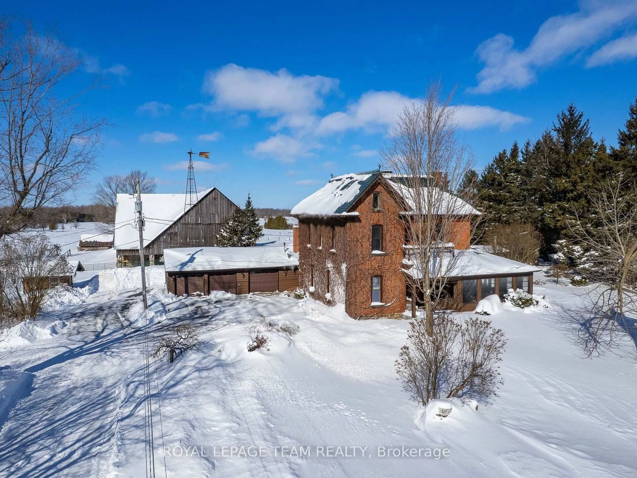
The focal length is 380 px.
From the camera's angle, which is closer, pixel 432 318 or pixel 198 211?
pixel 432 318

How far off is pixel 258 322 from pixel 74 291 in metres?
16.5

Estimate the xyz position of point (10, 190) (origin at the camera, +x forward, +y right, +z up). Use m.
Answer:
(12.02, -10.01, 1.57)

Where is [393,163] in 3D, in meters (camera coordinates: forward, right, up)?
(17.45, 3.42, 3.42)

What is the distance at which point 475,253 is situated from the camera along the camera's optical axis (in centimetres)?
2511

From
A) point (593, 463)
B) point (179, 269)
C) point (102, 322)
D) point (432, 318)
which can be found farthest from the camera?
point (179, 269)

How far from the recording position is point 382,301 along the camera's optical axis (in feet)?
68.4

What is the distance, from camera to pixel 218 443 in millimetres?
8463

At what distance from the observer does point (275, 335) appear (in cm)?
1523

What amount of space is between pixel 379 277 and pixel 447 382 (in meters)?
9.41

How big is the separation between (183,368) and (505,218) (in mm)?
37312

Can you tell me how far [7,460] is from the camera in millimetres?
7960

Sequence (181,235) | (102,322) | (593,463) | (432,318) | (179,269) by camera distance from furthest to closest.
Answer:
(181,235)
(179,269)
(102,322)
(432,318)
(593,463)

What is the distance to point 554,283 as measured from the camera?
31127mm

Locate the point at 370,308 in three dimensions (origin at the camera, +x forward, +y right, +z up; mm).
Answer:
(20553, 2773, -3726)

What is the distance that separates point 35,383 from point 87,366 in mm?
1663

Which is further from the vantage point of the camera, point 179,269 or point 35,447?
point 179,269

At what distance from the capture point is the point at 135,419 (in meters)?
9.51

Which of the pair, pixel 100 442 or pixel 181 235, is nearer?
pixel 100 442

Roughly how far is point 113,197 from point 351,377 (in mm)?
70048

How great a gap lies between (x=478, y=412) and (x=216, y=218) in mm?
34545

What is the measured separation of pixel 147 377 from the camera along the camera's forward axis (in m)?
12.2

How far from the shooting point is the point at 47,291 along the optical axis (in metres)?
22.0
